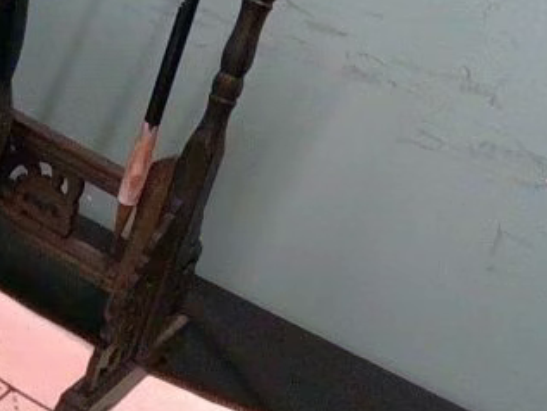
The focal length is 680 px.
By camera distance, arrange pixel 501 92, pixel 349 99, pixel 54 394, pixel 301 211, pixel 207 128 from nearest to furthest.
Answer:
pixel 207 128
pixel 54 394
pixel 501 92
pixel 349 99
pixel 301 211

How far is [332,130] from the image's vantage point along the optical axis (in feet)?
1.315

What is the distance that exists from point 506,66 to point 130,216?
0.213 meters

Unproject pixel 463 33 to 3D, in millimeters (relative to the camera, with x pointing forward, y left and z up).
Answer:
(365, -102, 92)

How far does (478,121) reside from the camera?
37.5 centimetres

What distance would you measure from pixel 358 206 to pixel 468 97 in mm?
89

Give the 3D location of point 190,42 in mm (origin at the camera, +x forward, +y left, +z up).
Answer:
(416, 50, 99)

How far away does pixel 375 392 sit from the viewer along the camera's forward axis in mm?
401

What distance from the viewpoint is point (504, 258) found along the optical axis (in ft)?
1.287

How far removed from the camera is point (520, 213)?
0.382 meters

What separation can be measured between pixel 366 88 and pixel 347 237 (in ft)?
0.297

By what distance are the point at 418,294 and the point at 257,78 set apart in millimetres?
162

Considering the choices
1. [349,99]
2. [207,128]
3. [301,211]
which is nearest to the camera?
[207,128]

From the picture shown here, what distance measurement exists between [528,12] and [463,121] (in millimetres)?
65

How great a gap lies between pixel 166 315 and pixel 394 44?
0.191 meters

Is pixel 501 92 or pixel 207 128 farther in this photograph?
pixel 501 92

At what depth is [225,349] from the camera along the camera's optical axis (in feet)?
1.268

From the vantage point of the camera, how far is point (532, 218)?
381 millimetres

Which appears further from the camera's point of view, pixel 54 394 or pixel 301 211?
pixel 301 211

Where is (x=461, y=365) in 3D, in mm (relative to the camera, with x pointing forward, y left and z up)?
(417, -117, -99)

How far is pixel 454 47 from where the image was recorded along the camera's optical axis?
14.50 inches

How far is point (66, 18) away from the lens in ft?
1.427
